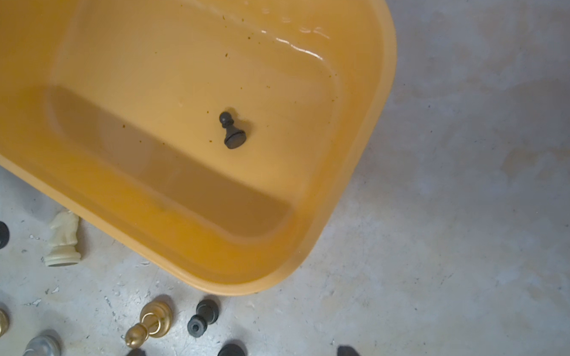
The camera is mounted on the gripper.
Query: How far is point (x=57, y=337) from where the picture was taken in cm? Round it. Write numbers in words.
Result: Twenty-one centimetres
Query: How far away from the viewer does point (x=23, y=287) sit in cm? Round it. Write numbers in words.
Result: Twenty-one centimetres
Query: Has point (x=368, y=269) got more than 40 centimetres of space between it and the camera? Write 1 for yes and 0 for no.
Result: 0
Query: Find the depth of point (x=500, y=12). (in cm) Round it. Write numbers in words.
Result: Twenty centimetres
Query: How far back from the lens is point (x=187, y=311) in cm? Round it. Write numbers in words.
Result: Twenty centimetres
